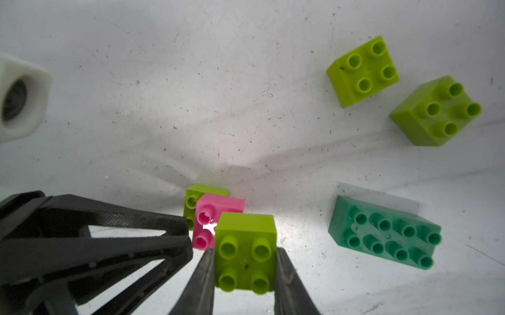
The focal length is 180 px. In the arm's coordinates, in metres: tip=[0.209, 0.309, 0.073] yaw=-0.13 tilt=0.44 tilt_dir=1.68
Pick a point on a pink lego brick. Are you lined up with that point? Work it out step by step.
Pink lego brick: at (213, 205)
Spot straight below the gripper: (248, 257)
Error right in the picture ~ -0.026 m
Error up in the picture ~ 0.020 m
Picture right, in the arm's axes = (cos(yaw), sin(yaw)) = (cos(-0.13), sin(-0.13)) = (0.992, -0.130)
Picture up, in the arm's axes = (-sin(yaw), cos(yaw)) = (0.130, 0.992)
Move = error right * picture right + error up * picture up = -0.026 * (0.992, -0.130) + 0.020 * (0.130, 0.992) = (-0.023, 0.023) m
Target = tip + move = (0.209, 0.309) + (-0.023, 0.023) = (0.186, 0.332) m
Length of the move = sqrt((-0.023)**2 + 0.023**2) = 0.033 m
Lined up (within 0.02 m)? 0.033 >= 0.02, so no
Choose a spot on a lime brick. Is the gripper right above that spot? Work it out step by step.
Lime brick: at (246, 233)
Spot straight below the gripper: (248, 257)
Error right in the picture ~ 0.000 m
Error up in the picture ~ 0.015 m
Picture right, in the arm's axes = (cos(yaw), sin(yaw)) = (cos(-0.13), sin(-0.13)) = (0.992, -0.130)
Picture up, in the arm's axes = (-sin(yaw), cos(yaw)) = (0.130, 0.992)
Move = error right * picture right + error up * picture up = 0.000 * (0.992, -0.130) + 0.015 * (0.130, 0.992) = (0.002, 0.015) m
Target = tip + move = (0.209, 0.309) + (0.002, 0.015) = (0.211, 0.324) m
Length of the move = sqrt(0.002**2 + 0.015**2) = 0.015 m
Lined up (within 0.02 m)? 0.015 < 0.02, so yes
